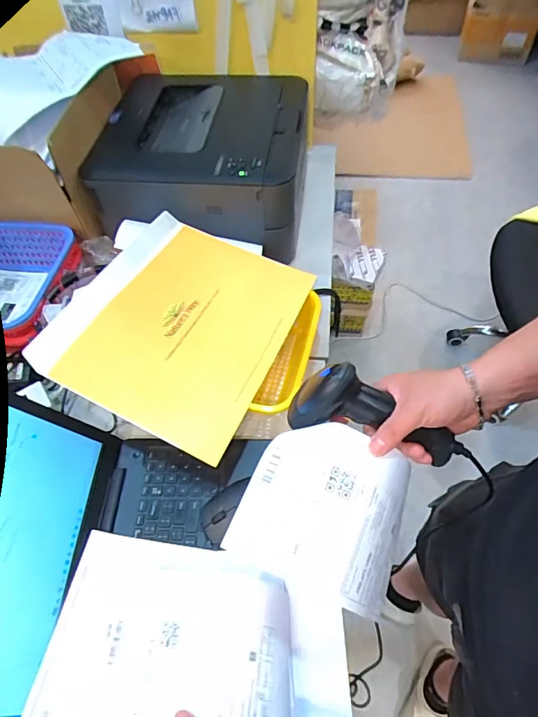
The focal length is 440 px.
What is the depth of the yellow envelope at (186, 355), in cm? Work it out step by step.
Opposite edges: (38, 334), (233, 438)
Physical size ≈ 32.0 cm
Apparent size = √((233 - 38)² + (438 - 334)²) = 221 px
Distance = focal length × physical size / apparent size = 440 × 32.0 / 221 = 63.7 cm
